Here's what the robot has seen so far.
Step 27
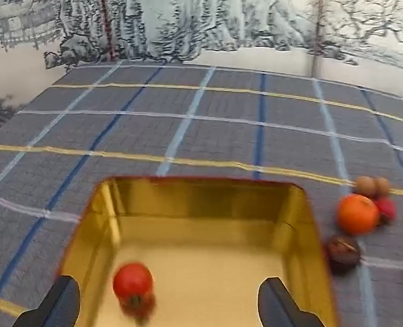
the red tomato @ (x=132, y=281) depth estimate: 8.1 in
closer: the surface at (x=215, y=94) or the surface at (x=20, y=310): The surface at (x=20, y=310)
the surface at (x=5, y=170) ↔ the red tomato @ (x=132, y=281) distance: 10.5 in
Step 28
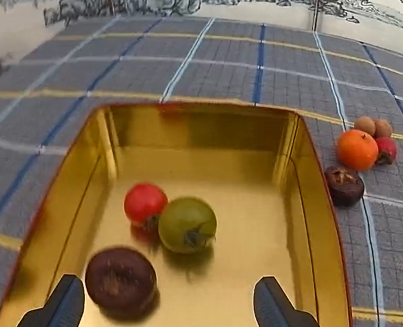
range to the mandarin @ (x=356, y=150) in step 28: 10.1 in
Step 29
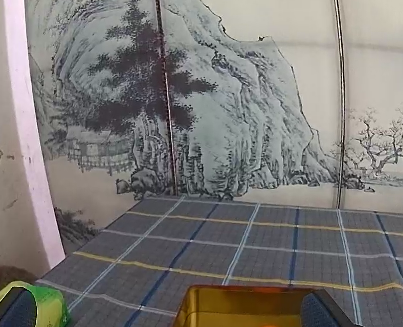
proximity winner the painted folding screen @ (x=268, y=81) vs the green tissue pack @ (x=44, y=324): The green tissue pack
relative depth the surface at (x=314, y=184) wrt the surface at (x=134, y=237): 9.1 in
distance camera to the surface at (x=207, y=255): 22.0 in
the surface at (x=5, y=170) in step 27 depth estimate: 13.9 in
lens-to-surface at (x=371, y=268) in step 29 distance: 18.7 in
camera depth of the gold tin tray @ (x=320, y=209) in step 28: 7.7 in
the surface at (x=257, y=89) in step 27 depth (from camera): 21.2 in
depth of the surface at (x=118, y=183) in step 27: 10.3 in
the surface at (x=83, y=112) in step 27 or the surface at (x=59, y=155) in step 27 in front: The surface at (x=59, y=155) in step 27
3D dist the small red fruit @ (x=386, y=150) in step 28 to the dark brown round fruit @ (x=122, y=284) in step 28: 10.3 in
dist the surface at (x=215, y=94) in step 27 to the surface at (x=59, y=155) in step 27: 10.6 in
